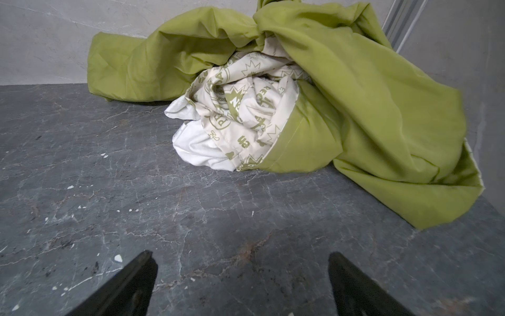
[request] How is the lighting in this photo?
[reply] Fairly even, soft light
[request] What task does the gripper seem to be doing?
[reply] It seems to be getting ready to pick up or handle crumpled fabric.
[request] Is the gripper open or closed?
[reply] Open
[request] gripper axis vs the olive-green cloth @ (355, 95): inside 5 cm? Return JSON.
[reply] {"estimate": false}
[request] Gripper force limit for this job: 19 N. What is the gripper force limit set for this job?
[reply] 19 N
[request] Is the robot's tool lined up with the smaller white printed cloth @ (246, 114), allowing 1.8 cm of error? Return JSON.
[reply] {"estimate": false}
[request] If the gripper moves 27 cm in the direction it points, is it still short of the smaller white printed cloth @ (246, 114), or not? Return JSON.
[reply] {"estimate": false}
